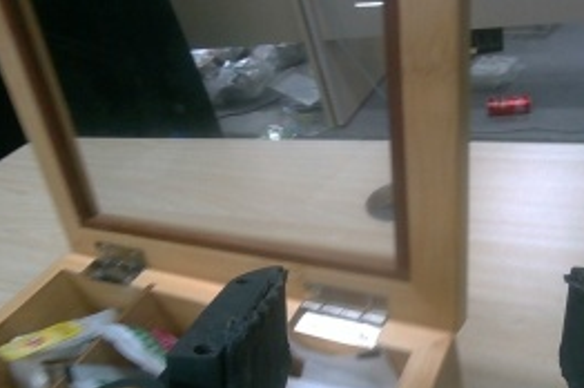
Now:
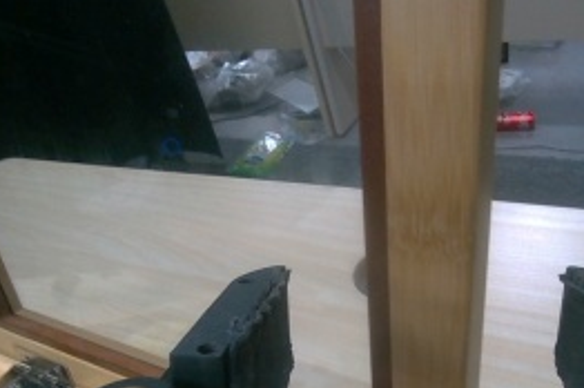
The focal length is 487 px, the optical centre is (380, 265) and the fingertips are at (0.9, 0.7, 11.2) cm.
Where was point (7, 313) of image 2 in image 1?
[91, 216]
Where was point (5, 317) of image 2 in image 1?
[89, 219]
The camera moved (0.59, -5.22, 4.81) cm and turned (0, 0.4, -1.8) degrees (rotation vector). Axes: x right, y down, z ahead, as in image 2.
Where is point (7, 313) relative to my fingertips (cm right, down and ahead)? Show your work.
Match in image 1: (91, 216)
Lens distortion: small
Without the rotation = (91, 216) rotated by (0, -0.4, 1.8) degrees = (88, 207)
Shift in y = 207 - 313 = -106 px
Pixels from centre = 207 - 265 = -58 px
Depth = (focal length * move down - pixels from centre * move ahead) / shift = (487 * (-5.22) - (-58) * 4.81) / (-106) = (-2542.14 - (-278.98)) / (-106) = -2263.16 / (-106) = 21.4 cm
Right of the camera ~ -16.6 cm
Down from the camera ~ 2.1 cm
From the fingertips = (right, down, depth) - fingertips = (-16.6, 2.1, 21.4) - (0.9, 0.7, 11.2) = (-17.5, 1.4, 10.2) cm
Between the fingers? no
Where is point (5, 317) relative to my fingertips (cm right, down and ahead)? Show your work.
Match in image 1: (89, 219)
Lens distortion: small
Without the rotation = (89, 219) rotated by (0, -0.4, 1.8) degrees = (86, 210)
Shift in y = 210 - 317 = -107 px
Pixels from centre = 210 - 265 = -55 px
Depth = (focal length * move down - pixels from centre * move ahead) / shift = (487 * (-5.22) - (-55) * 4.81) / (-107) = (-2542.14 - (-264.55)) / (-107) = -2277.59 / (-107) = 21.3 cm
Right of the camera ~ -16.6 cm
Down from the camera ~ 2.3 cm
From the fingertips = (right, down, depth) - fingertips = (-16.6, 2.3, 21.3) - (0.9, 0.7, 11.2) = (-17.5, 1.6, 10.1) cm
Between the fingers? no
